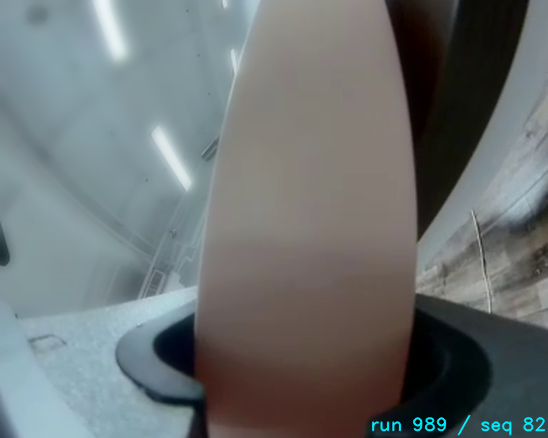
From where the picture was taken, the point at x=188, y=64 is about 376 cm away.
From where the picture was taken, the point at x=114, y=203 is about 293 cm away.
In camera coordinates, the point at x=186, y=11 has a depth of 306 cm.
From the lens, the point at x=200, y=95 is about 453 cm away.
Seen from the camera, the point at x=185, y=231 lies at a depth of 410 cm.
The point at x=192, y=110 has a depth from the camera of 441 cm.
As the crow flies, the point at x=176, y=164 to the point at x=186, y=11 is 342 cm.
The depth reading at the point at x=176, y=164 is 308 cm.
